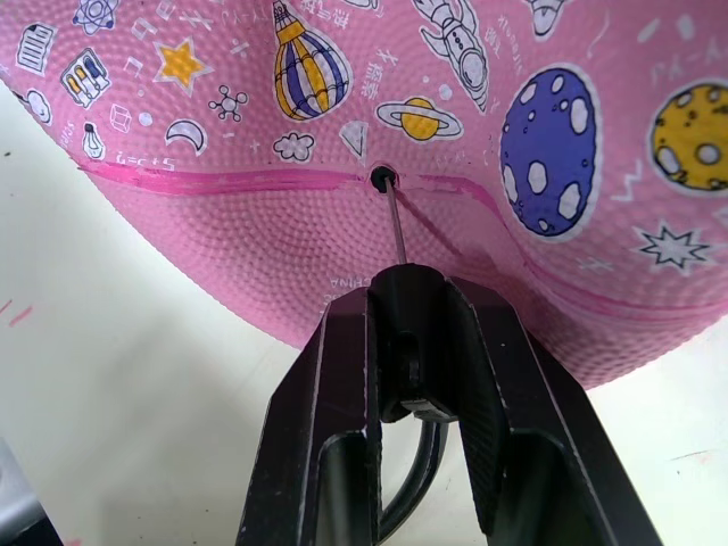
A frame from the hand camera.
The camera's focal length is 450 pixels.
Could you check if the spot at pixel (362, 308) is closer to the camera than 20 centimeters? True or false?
true
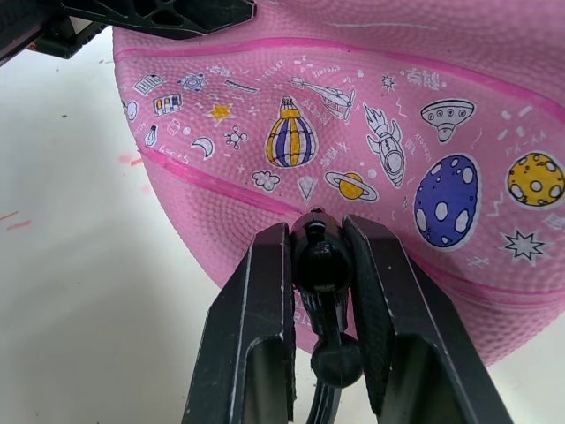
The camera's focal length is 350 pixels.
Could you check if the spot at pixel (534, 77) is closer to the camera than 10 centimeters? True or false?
true
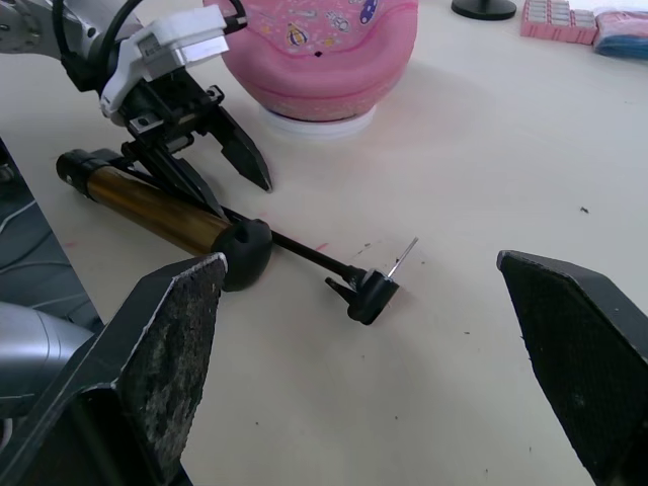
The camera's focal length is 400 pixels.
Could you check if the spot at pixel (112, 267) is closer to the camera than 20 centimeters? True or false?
false
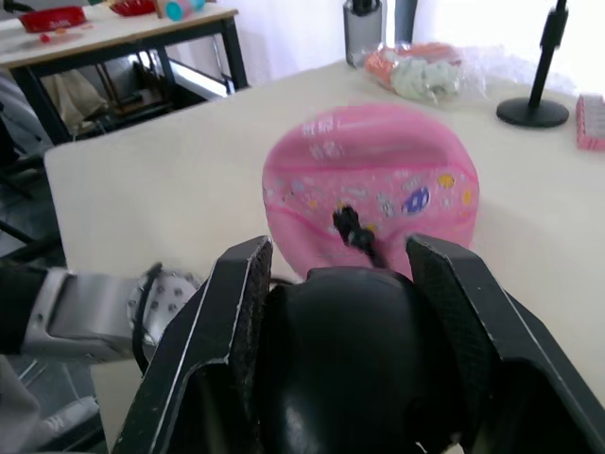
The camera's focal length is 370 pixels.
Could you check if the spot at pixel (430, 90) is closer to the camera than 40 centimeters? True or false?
false
